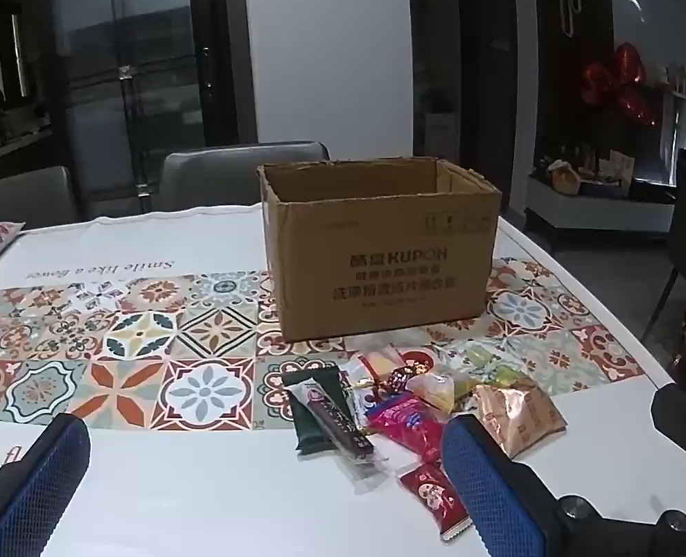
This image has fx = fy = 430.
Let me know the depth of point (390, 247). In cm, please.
Roughly 40.2 cm.

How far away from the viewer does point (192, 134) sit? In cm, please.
Roughly 153.3 cm.

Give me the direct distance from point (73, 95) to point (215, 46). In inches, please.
Roughly 24.3 in.

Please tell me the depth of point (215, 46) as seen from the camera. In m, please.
Roughly 1.367 m.

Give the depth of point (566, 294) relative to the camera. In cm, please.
Roughly 53.0 cm.

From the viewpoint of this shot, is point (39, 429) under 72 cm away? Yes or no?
Yes.

